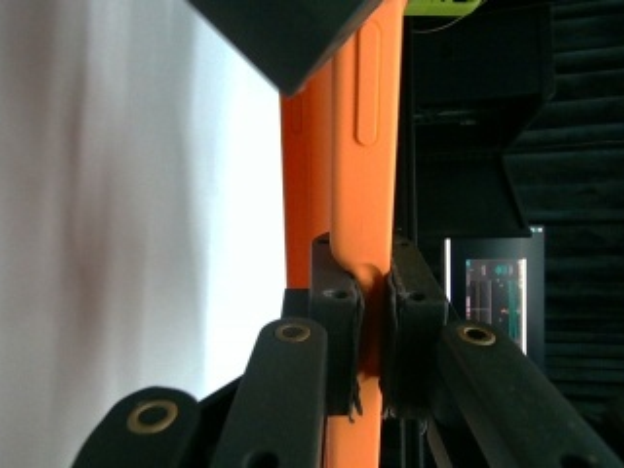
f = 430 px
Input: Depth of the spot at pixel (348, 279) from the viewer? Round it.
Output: around 8 cm
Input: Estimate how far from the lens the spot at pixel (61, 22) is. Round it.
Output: around 13 cm
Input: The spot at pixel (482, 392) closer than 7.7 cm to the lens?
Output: yep
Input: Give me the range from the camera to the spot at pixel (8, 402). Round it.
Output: around 11 cm
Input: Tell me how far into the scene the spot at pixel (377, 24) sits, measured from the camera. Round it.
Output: around 7 cm
